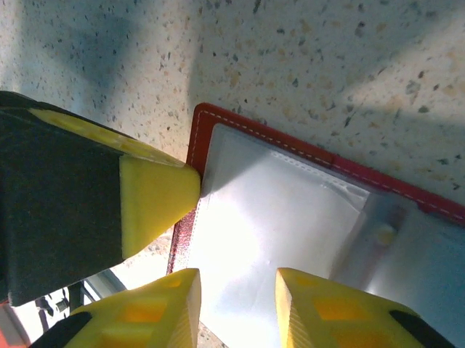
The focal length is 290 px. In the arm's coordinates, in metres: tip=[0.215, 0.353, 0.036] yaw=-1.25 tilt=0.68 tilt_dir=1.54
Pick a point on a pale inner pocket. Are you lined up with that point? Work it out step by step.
Pale inner pocket: at (283, 210)
Where the gripper would land if it went straight down: (265, 259)
Gap right in the image ~ 0.007 m
Gap up in the image ~ 0.021 m
Image right, in the arm's axes = (cos(yaw), sin(yaw)) = (cos(-1.25), sin(-1.25)) = (0.315, -0.949)
Image up, in the arm's axes = (-sin(yaw), cos(yaw)) = (0.949, 0.315)
Move = gap right * image right + gap up * image up = 0.007 * (0.315, -0.949) + 0.021 * (0.949, 0.315) = (0.022, 0.000) m
Goal = tip + move = (0.215, 0.353) + (0.022, 0.000) = (0.237, 0.353) m
Distance to move = sqrt(0.022**2 + 0.000**2) = 0.022 m
Lined up (within 0.02 m)? 0.022 >= 0.02, so no
